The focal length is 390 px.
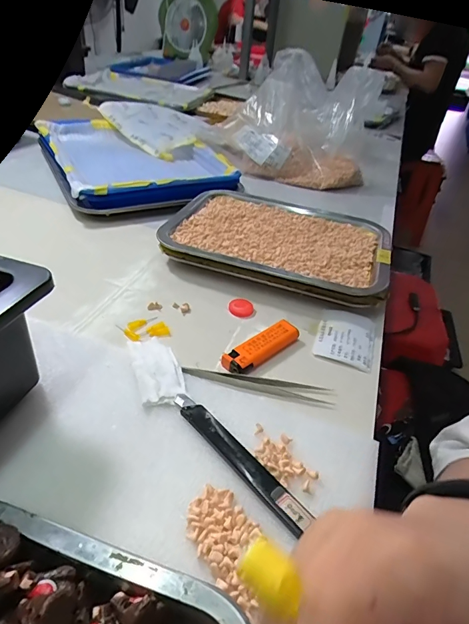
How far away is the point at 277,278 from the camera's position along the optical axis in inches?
15.86

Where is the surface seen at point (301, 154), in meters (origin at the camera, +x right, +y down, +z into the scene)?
(0.117, -0.275, 0.677)

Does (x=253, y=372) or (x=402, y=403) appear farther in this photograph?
(x=402, y=403)

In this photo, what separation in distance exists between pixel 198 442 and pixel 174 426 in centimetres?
2.1

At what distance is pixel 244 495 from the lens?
24.5cm

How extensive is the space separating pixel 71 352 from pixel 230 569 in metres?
0.205

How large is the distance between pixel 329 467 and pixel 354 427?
0.140 ft

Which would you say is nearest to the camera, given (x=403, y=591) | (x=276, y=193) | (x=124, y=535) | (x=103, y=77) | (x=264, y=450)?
(x=403, y=591)

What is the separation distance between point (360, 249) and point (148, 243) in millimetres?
262

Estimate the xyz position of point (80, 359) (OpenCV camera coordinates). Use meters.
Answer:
(-0.127, 0.039, 0.318)

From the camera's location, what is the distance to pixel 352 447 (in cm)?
28.4

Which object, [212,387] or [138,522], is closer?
[138,522]

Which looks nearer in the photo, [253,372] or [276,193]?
[253,372]

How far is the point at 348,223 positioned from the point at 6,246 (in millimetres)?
417

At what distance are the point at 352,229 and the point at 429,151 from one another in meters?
1.706

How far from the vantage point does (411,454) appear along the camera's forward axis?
53.7cm

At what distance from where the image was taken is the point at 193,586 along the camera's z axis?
18.9 cm

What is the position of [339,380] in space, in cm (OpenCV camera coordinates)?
(9.0, 5.9, 33.3)

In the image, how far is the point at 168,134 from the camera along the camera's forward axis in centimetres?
68.9

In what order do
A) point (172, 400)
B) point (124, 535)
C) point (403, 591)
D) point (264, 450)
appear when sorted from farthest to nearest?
1. point (172, 400)
2. point (264, 450)
3. point (124, 535)
4. point (403, 591)

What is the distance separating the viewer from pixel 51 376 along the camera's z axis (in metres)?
0.303

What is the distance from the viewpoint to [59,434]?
26.7cm

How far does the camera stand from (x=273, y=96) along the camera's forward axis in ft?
2.290
